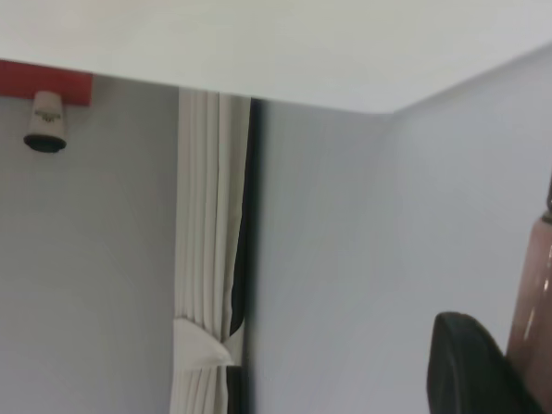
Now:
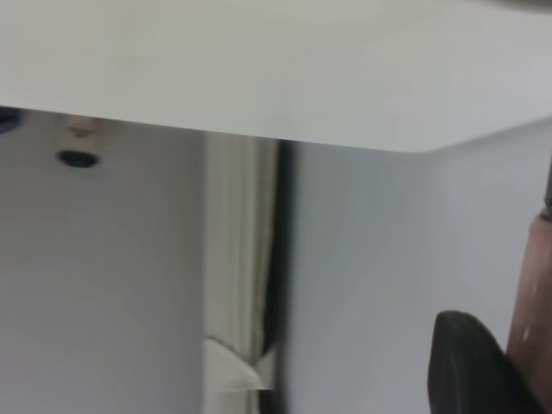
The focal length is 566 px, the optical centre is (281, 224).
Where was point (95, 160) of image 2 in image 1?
[61, 144]
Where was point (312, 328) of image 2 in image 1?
[282, 298]
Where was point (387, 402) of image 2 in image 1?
[357, 354]
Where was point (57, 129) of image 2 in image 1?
[23, 113]
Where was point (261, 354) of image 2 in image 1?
[230, 331]
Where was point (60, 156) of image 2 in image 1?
[27, 140]
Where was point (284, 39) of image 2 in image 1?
out of view
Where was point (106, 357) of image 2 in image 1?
[73, 340]
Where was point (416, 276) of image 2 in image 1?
[383, 231]
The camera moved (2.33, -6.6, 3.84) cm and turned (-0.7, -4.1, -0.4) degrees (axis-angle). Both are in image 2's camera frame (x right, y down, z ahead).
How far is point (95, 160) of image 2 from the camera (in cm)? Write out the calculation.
Match in image 1: (61, 144)
Lens distortion: small
Corrected for the turn = (61, 144) rotated by (0.7, 4.1, 0.4) degrees = (107, 138)
Shift in y = 138 − 160 = -22 px
Pixels from centre = 138 − 224 = -86 px
Depth = (focal length × move down − pixels from centre × move ahead) / shift = (566 × (-6.6) − (-86) × 3.84) / (-22) = (-3735.6 − (-330.24)) / (-22) = -3405.36 / (-22) = 154.8 cm
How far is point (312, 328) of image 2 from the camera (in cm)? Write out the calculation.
Match in image 1: (282, 298)
Lens distortion: small
Corrected for the turn = (282, 298) rotated by (0.7, 4.1, 0.4) degrees = (322, 291)
Shift in y = 291 − 328 = -37 px
Pixels from centre = 291 − 224 = 67 px
Depth = (focal length × move down − pixels from centre × move ahead) / shift = (566 × (-6.6) − 67 × 3.84) / (-37) = (-3735.6 − 257.28) / (-37) = -3992.88 / (-37) = 107.9 cm
